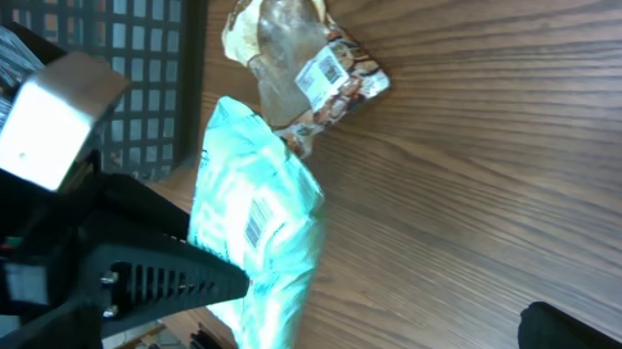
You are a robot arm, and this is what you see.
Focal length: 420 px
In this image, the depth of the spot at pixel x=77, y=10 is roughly 42 centimeters.
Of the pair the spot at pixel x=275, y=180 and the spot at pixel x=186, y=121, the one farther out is the spot at pixel x=186, y=121.
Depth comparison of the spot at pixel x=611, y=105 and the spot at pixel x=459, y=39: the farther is the spot at pixel x=459, y=39.
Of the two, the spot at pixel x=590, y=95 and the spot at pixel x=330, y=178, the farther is the spot at pixel x=330, y=178.
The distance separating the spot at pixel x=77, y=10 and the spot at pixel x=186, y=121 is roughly 18 centimeters.
